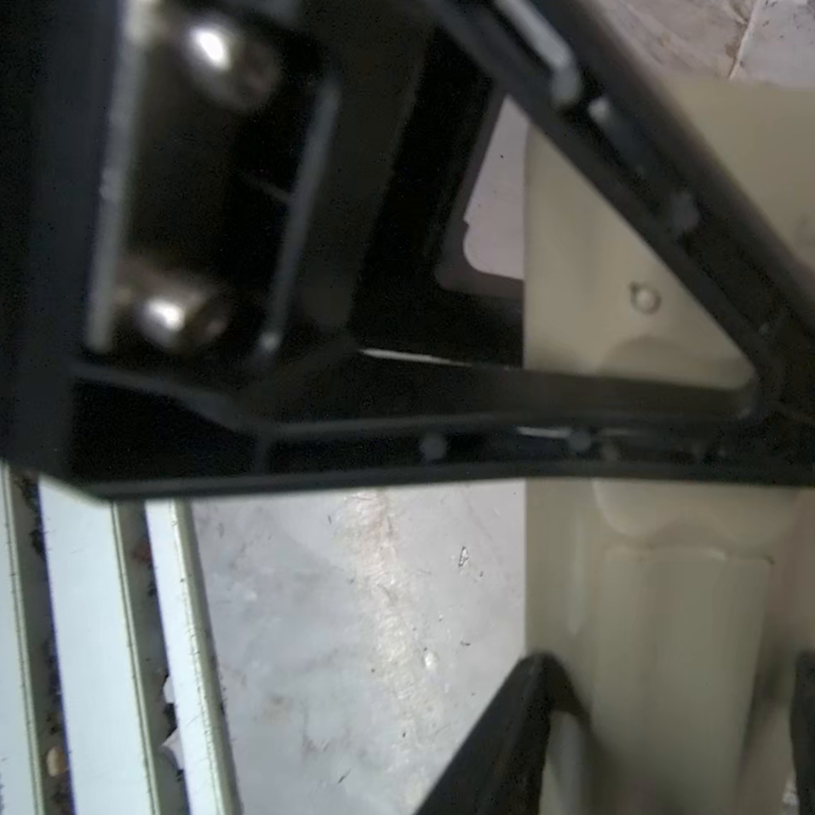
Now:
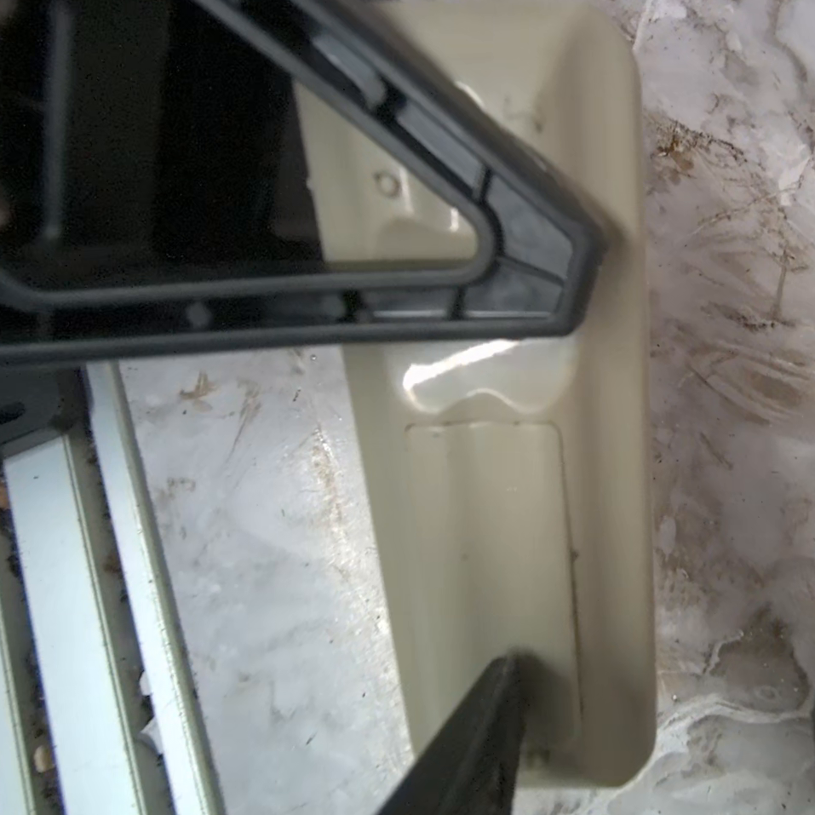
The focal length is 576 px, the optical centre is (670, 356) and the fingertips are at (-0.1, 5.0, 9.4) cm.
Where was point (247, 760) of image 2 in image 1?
[274, 792]
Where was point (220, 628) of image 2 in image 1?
[253, 641]
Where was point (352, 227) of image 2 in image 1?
[577, 327]
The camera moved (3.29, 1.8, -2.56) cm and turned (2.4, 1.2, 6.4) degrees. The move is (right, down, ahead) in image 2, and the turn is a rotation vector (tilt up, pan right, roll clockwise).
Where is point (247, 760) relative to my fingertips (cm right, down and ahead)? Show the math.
In image 1: (274, 792)
Lens distortion: small
Corrected for the turn = (274, 792) rotated by (-2.4, -1.2, -6.4) degrees = (297, 883)
Parallax in y = 883 - 760 = 123 px
Pixels from centre = 883 - 356 = 527 px
Depth = (focal length * move down - pixels from centre * move ahead) / parallax = (576 * 1.8 - 527 * (-2.56)) / 123 = (1036.8 - (-1349.12)) / 123 = 2385.92 / 123 = 19.4 cm
Right of the camera ~ -14.3 cm
Down from the camera ~ 12.8 cm
Offset = (right, down, depth) - fingertips = (-14.3, 12.8, 19.4) - (-0.1, 5.0, 9.4) = (-14.2, 7.8, 10.0) cm
Between the fingers? no
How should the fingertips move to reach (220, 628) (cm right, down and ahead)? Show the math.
In image 1: (253, 641)
Lens distortion: small
Corrected for the turn = (253, 641) rotated by (-2.4, -1.2, -6.4) degrees = (261, 724)
Parallax in y = 724 - 628 = 96 px
Pixels from centre = 724 - 356 = 368 px
Depth = (focal length * move down - pixels from centre * move ahead) / parallax = (576 * 1.8 - 368 * (-2.56)) / 96 = (1036.8 - (-942.08)) / 96 = 1978.88 / 96 = 20.6 cm
Right of the camera ~ -16.2 cm
Down from the camera ~ 9.2 cm
Offset = (right, down, depth) - fingertips = (-16.2, 9.2, 20.6) - (-0.1, 5.0, 9.4) = (-16.1, 4.2, 11.2) cm
Between the fingers? no
